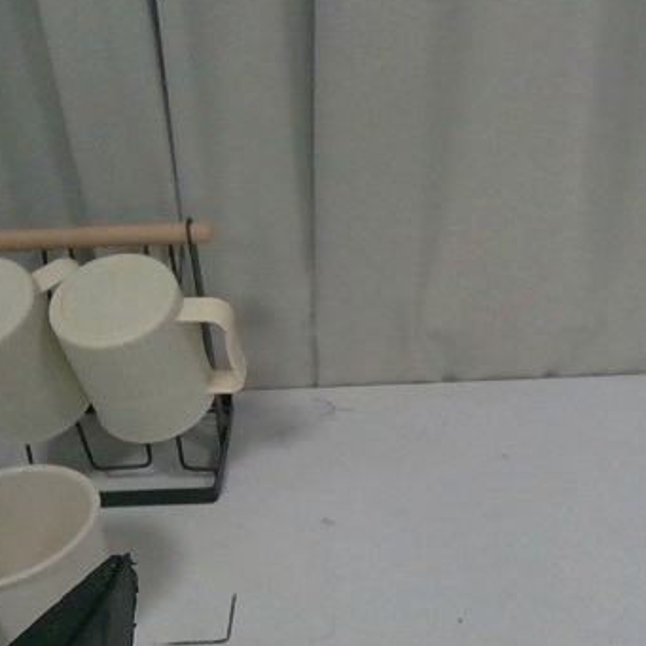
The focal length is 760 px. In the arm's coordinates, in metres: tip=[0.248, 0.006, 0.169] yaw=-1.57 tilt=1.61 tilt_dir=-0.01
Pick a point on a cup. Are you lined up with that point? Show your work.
Cup: at (125, 323)
Where the gripper would land if lowered vertically: below the picture
Offset right in the picture ≈ -0.138 m
Offset up in the picture ≈ 0.316 m
Picture right, in the arm's axes = (cos(yaw), sin(yaw)) = (cos(-1.57), sin(-1.57)) = (0.001, -1.000)
Picture up, in the arm's axes = (-sin(yaw), cos(yaw)) = (1.000, 0.001)
Move = offset right · picture right + offset up · picture up = -0.138 · (0.001, -1.000) + 0.316 · (1.000, 0.001) = (0.316, 0.138) m
Goal = tip + move = (0.248, 0.006) + (0.316, 0.138) = (0.564, 0.144) m
Distance to move = √(0.316² + 0.138²) = 0.345 m
Lined up (within 0.02 m)? 0.345 ≥ 0.02, so no
